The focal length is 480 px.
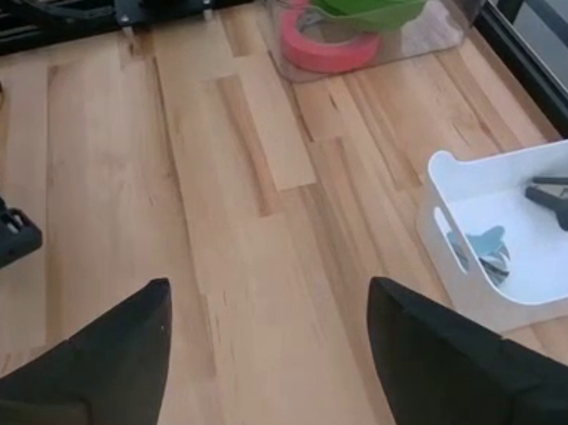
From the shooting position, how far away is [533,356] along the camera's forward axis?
0.07 metres

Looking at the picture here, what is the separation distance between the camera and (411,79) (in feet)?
1.86

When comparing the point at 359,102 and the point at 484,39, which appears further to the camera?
the point at 484,39

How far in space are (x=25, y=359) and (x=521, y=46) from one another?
60.2 cm

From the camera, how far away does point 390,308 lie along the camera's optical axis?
0.10m

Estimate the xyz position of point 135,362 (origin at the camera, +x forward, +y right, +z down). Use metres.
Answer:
(0.072, -0.023, 0.023)

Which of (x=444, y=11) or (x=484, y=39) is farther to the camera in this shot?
(x=484, y=39)

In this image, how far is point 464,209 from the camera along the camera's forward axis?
0.47 meters

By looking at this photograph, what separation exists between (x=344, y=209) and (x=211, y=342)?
0.585 feet

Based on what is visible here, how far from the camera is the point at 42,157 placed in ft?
1.65

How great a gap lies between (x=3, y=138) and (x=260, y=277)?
34.4 centimetres

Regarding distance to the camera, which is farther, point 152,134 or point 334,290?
point 152,134

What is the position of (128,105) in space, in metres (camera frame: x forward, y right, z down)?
(0.545, -0.182, -0.125)

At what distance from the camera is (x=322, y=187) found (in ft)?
1.58

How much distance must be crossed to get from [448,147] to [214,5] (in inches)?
13.99

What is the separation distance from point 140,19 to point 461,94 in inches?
15.64

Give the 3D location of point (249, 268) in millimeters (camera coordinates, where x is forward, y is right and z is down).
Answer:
(434, -32, 51)

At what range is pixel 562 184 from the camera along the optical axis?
1.514 feet

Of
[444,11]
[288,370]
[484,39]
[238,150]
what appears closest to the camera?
[288,370]

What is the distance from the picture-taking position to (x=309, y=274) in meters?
0.43

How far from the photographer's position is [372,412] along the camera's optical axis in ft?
1.22

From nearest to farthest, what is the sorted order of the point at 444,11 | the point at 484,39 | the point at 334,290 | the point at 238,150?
the point at 334,290 → the point at 238,150 → the point at 444,11 → the point at 484,39

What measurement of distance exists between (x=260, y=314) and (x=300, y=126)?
0.22 meters
